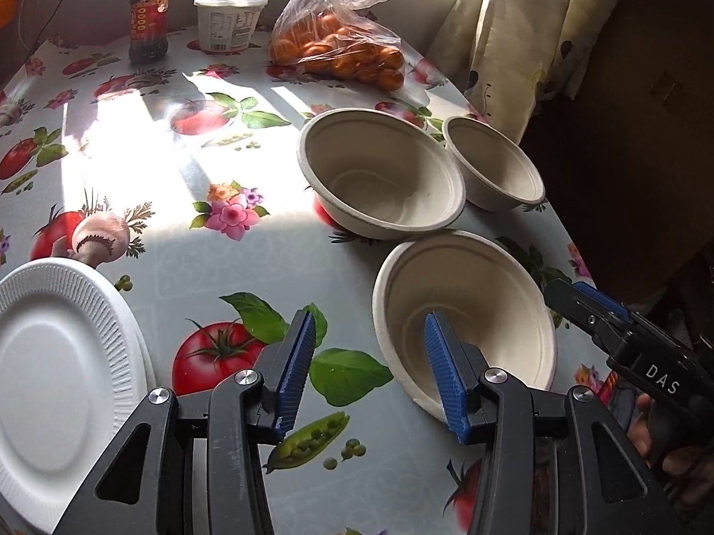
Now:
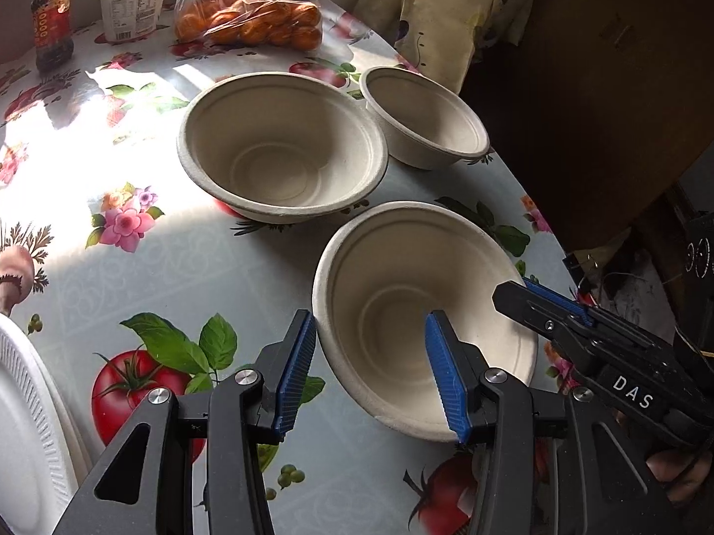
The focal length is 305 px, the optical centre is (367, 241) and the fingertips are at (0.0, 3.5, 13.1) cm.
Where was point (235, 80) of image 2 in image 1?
[343, 111]
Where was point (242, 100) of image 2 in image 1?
[348, 130]
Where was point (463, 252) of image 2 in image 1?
[502, 281]
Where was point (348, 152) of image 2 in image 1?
[432, 188]
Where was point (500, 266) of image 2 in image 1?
[532, 296]
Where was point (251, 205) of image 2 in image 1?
[365, 217]
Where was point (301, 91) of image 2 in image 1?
[398, 131]
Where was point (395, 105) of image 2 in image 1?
[470, 152]
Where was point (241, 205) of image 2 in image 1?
[357, 216]
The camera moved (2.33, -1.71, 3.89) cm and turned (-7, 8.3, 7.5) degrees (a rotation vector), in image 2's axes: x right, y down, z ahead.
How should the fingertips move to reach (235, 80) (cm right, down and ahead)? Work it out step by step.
Match in image 1: (343, 111)
Lens distortion: too large to triangulate
Estimated depth ~ 17.7 cm
Right of the camera ~ -9.2 cm
Down from the camera ~ -11.2 cm
From the fingertips = (right, down, depth) - fingertips = (-9.2, -11.2, 17.7) - (0.0, 3.5, 13.1) = (-9.2, -14.7, 4.6) cm
Between the fingers? no
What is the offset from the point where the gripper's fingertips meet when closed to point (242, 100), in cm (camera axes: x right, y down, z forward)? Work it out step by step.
Match in image 1: (348, 130)
Lens distortion: too large to triangulate
Estimated depth ~ 18.6 cm
Right of the camera ~ -8.9 cm
Down from the camera ~ -9.9 cm
From the fingertips = (right, down, depth) - fingertips = (-8.9, -9.9, 18.6) - (0.0, 3.5, 13.1) = (-8.9, -13.4, 5.5) cm
Between the fingers? no
